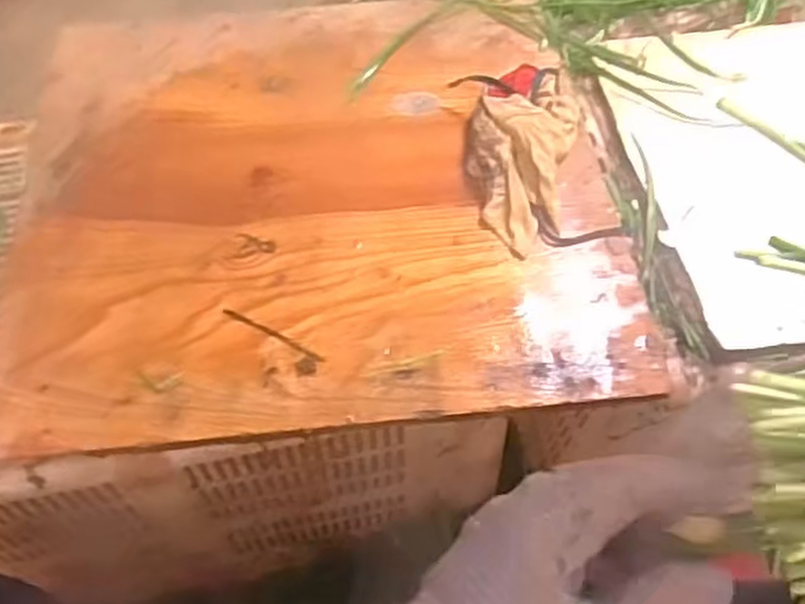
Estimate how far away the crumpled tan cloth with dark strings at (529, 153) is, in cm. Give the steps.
Opposite edges: (551, 72), (513, 254)
True size ≈ 16.3 cm
Apparent size = √((551 − 513)² + (254 − 72)²) = 186 px
Focal length ≈ 720 px
Distance = focal length × true size ÷ apparent size = 720 × 16.3 ÷ 186 = 63.1 cm
